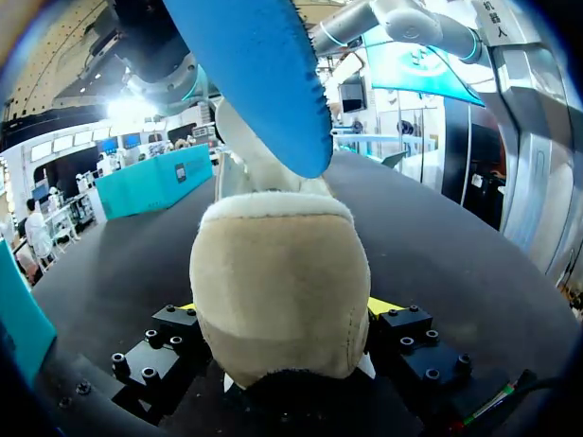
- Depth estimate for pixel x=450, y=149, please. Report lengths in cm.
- 132.7 cm
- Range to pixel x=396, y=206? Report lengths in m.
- 0.317 m
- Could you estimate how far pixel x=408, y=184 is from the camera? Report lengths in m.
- 0.421 m
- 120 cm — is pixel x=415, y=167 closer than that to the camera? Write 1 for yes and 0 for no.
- 0
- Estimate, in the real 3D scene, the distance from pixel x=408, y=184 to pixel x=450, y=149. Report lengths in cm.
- 157.6 cm
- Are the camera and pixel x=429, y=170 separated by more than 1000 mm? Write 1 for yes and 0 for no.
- 1
